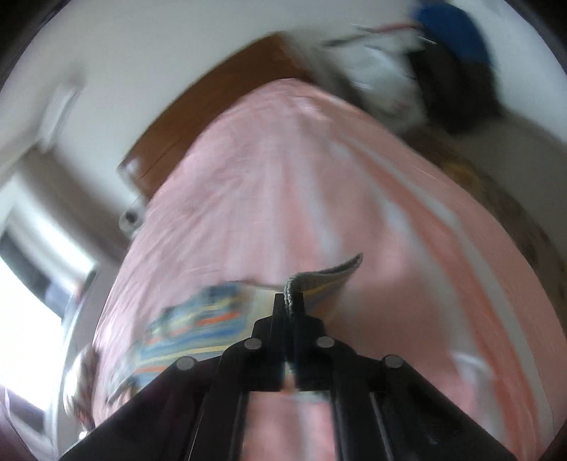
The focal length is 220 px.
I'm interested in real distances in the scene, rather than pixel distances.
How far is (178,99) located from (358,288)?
5.860 feet

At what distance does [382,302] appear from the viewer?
0.225 m

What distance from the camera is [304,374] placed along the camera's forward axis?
72 millimetres

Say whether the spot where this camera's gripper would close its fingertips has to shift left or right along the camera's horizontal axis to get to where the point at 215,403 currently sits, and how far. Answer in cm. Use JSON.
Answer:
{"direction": "left", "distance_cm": 2.3}

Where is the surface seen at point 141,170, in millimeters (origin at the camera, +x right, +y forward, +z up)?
(-1331, 1608, 654)

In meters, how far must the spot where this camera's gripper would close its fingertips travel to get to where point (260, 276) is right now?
0.245

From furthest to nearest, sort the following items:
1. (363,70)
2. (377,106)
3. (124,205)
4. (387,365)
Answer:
(124,205) → (377,106) → (363,70) → (387,365)

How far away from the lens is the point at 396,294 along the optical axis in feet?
0.721

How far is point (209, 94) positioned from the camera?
4.169 feet

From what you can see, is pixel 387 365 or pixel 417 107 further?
pixel 417 107

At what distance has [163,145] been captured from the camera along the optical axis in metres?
1.486

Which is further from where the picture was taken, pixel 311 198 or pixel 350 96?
pixel 350 96

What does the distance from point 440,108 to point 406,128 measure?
1.088 ft

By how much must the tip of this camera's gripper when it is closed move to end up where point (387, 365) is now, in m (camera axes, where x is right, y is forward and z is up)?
(0.037, -0.063, -0.010)

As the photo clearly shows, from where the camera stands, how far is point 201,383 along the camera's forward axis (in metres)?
0.063

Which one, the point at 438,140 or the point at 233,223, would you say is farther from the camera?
the point at 438,140

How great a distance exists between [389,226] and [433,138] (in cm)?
130.7

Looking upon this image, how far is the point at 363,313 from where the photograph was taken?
23.0cm

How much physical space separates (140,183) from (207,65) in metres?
1.235

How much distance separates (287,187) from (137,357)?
612mm

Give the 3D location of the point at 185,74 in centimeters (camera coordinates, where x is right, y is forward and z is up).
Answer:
(-81.7, 124.1, 135.2)

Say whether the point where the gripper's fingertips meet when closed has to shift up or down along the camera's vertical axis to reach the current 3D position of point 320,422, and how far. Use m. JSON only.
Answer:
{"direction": "down", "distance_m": 0.160}

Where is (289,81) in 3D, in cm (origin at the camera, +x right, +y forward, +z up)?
(2.1, 114.3, 103.7)

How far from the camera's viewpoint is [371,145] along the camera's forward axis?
0.494 metres

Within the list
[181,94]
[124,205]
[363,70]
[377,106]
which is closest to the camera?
[363,70]

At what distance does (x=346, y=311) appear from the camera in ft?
0.806

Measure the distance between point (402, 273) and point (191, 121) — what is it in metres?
1.743
